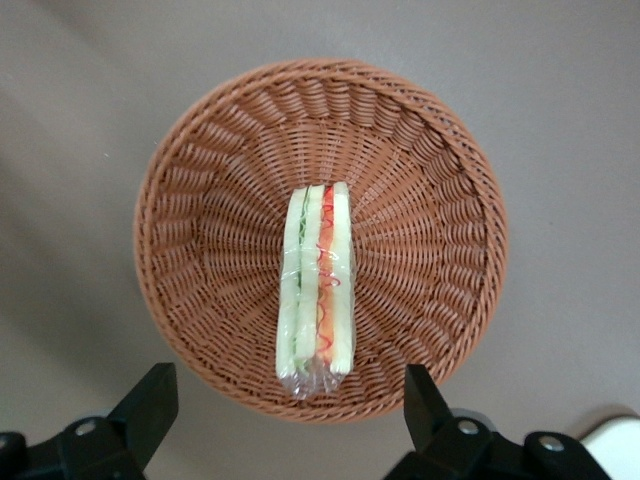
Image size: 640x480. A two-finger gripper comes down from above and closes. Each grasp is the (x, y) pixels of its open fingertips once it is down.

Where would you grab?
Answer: [[253, 326], [379, 313]]

